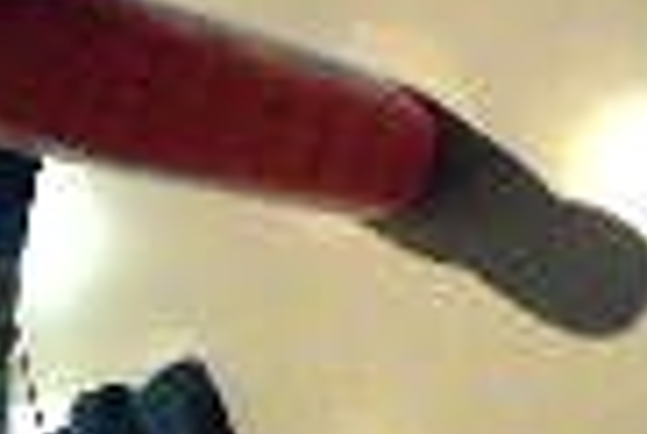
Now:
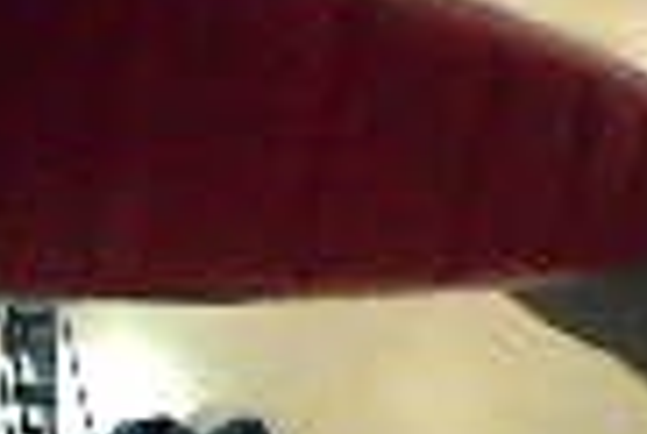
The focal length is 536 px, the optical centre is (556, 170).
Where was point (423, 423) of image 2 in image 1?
[309, 326]
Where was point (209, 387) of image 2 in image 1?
[161, 351]
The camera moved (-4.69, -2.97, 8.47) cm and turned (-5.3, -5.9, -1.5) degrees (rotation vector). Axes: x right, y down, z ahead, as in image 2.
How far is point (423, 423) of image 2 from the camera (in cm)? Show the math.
Same point in image 1: (309, 326)
Lens distortion: too large to triangulate
Depth by eye: about 14.6 cm
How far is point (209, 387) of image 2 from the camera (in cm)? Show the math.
Same point in image 1: (161, 351)
Lens distortion: too large to triangulate
Depth by eye: about 23.3 cm
